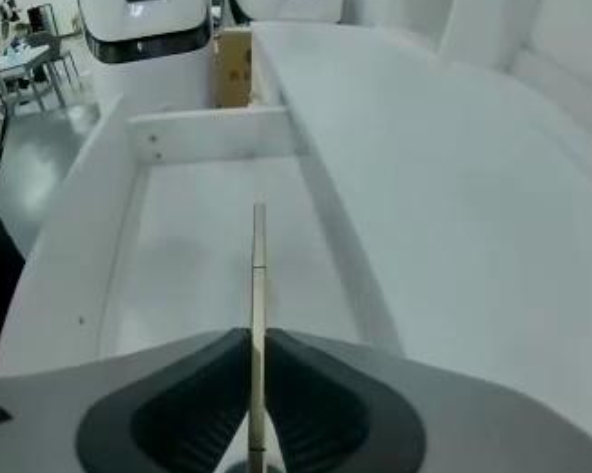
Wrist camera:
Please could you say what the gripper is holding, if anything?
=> A thin, light tan stick
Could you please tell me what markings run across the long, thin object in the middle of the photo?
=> Thin dark lines
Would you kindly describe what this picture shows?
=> A gripper with dark jaws holds a thin, light tan stick over a white recessed compartment beside a smooth white surface, with a table and a cardboard box in the background.
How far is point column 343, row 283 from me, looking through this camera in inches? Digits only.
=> 12.0
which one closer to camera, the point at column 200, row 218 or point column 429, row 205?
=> point column 429, row 205
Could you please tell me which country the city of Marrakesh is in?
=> Morocco
